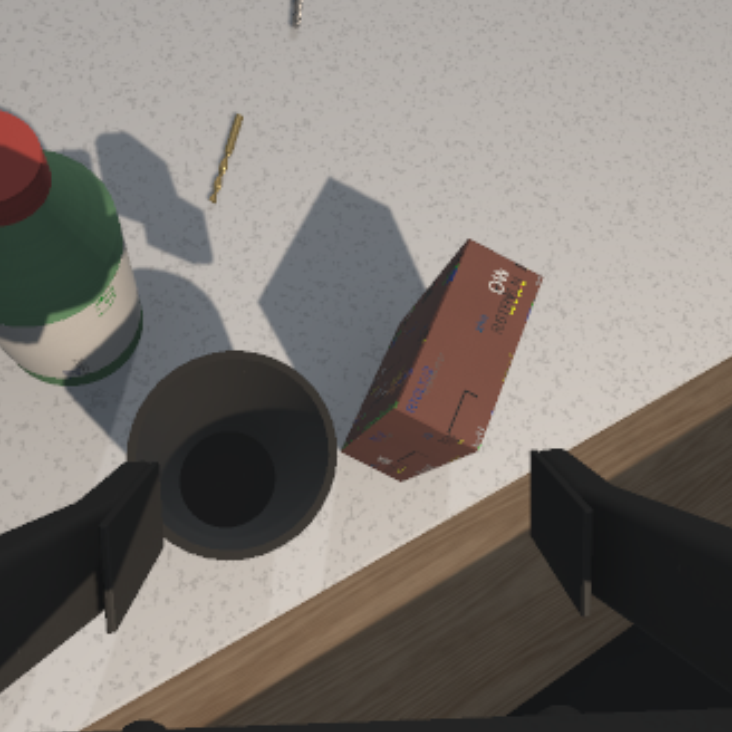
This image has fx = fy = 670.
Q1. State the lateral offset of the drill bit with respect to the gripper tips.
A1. left 5.9 cm

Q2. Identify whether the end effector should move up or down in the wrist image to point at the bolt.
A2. up

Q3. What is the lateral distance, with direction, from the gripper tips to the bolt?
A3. left 2.5 cm

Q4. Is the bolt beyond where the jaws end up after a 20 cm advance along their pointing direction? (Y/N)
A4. Y

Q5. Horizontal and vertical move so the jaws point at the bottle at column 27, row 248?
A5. left 9.4 cm, up 5.0 cm

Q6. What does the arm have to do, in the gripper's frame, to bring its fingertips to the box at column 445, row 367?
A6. right 3.5 cm, up 0.9 cm, forward 9.3 cm

